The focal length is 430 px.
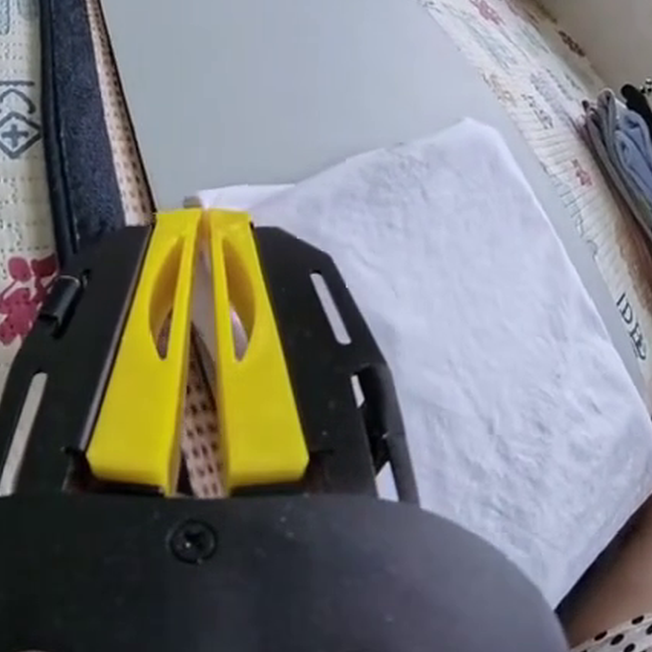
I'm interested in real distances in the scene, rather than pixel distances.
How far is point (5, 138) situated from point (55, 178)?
6.3cm

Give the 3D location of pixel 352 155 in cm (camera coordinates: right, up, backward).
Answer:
(3.2, 16.5, -41.0)

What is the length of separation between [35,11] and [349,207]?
1.251 feet

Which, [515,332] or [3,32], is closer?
[3,32]

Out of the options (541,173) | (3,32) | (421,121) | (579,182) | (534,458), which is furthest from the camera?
(579,182)

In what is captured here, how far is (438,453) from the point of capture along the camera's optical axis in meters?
0.342

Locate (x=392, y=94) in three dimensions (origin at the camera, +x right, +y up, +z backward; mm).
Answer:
(96, 278, -490)

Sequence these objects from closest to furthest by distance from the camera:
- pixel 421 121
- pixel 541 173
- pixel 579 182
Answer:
pixel 421 121 → pixel 541 173 → pixel 579 182

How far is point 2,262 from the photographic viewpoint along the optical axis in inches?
9.13

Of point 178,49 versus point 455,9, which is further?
point 455,9

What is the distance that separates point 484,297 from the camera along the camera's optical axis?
0.428 metres

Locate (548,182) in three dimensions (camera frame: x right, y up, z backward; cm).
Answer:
(35.7, 19.5, -61.9)

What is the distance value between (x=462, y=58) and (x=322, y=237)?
577mm

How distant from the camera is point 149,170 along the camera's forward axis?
28.9 cm

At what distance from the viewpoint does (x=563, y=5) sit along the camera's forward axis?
64.47 inches

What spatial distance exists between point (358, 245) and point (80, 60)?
0.297 metres

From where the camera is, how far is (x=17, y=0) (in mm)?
274

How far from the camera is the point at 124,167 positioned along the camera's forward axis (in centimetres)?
28.6

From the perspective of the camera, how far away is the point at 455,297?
0.404m

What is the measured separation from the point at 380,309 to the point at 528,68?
103.6cm

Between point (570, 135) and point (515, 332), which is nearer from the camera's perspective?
point (515, 332)

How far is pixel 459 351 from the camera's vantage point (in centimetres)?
38.9
